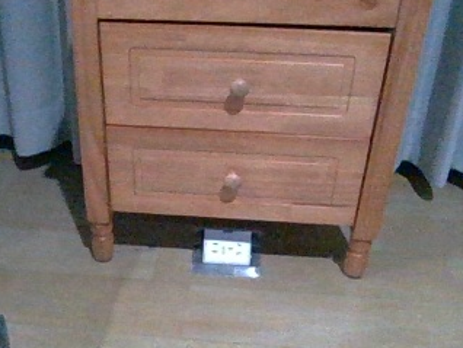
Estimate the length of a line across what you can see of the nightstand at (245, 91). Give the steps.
Real span ≈ 44.2 cm
Opposite edges: (78, 81), (408, 102)
Apparent span = √((408 - 78)² + (102 - 81)²) = 331 px
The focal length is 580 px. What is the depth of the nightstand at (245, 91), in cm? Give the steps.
Depth = focal length · real span / apparent span = 580 · 44.2 / 331 = 77.5 cm
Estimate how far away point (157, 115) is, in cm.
82.4
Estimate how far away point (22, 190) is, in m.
1.181
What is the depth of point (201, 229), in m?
1.046
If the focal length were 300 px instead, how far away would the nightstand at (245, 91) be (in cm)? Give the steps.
Depth = focal length · real span / apparent span = 300 · 44.2 / 331 = 40.1 cm
